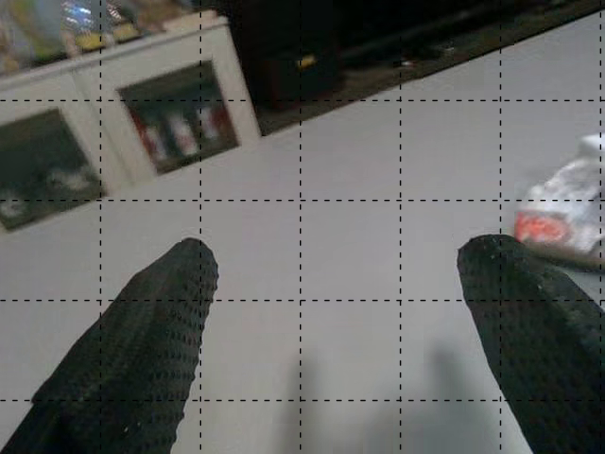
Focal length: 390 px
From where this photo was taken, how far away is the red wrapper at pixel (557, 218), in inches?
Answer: 10.7 in
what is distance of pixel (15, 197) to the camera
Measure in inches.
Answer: 35.1 in
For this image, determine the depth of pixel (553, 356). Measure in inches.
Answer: 2.5 in
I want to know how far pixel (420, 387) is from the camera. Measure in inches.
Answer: 7.9 in
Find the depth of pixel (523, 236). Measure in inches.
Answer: 10.4 in
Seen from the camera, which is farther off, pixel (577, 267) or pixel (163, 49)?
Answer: Pixel (163, 49)
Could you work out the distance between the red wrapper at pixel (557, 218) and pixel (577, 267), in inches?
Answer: 1.6 in
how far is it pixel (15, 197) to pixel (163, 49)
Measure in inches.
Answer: 19.3 in
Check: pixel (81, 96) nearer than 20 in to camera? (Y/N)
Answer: N
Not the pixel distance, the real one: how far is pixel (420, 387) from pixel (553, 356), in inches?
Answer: 6.0 in
